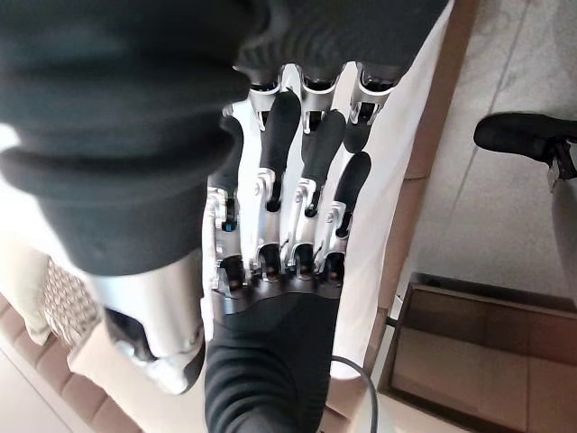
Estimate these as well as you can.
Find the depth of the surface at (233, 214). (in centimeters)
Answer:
~15.5 centimeters
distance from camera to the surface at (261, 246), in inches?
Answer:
~6.2 inches
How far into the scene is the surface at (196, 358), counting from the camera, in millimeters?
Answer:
~95 millimeters
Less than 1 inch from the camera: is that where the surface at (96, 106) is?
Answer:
no
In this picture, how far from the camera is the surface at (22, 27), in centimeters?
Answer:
~4.3 centimeters
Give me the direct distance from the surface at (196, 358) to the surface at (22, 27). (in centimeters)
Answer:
~9.1 centimeters
